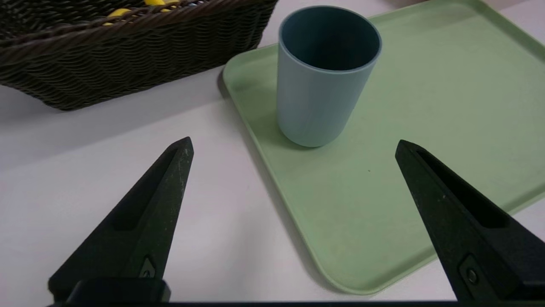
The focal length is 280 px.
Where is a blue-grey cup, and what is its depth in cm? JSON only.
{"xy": [330, 46], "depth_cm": 23.1}
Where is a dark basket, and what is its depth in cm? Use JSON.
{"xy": [78, 62], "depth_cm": 22.6}
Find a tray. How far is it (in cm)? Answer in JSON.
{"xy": [453, 95], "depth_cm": 30.9}
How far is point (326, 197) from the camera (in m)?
0.243
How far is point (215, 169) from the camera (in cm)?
25.6
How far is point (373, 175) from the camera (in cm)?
25.6
